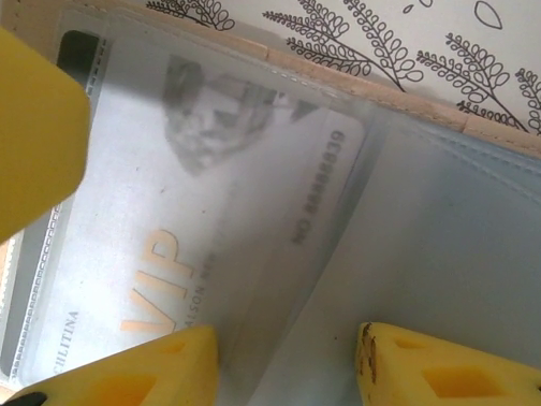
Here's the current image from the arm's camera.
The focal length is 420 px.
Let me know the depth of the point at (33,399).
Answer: Close to 6.4 cm.
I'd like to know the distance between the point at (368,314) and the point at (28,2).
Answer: approx 10.6 cm
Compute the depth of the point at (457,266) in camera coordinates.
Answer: Close to 8.3 cm.
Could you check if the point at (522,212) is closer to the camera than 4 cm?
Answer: No.
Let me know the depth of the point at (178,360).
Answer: The camera is 7.5 cm from the point at (178,360).
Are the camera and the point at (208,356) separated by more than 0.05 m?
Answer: Yes.
